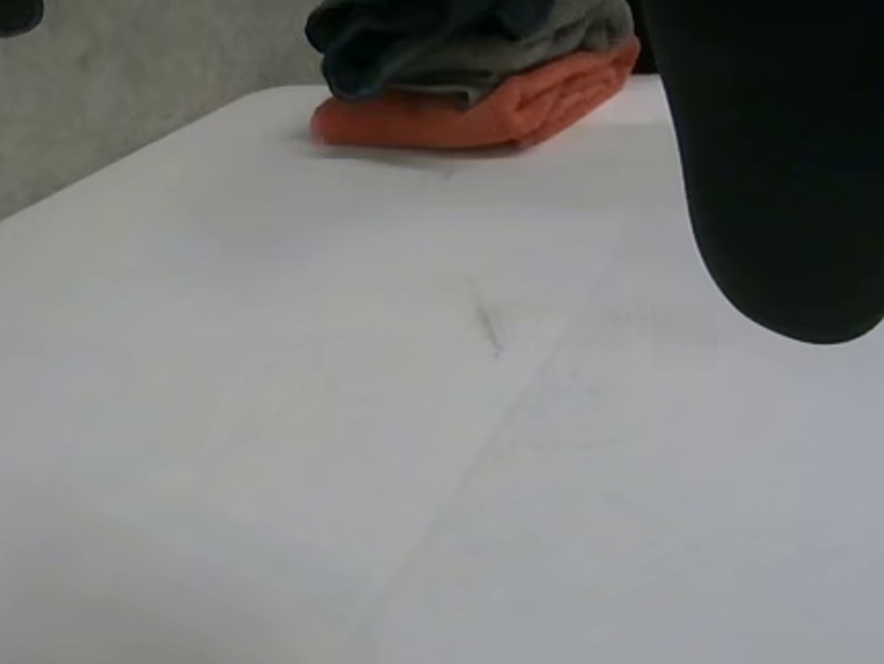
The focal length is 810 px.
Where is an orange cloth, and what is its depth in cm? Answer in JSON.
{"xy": [542, 102], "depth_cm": 62.1}
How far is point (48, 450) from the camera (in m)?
0.39
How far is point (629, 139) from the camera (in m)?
0.60
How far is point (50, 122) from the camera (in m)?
0.78
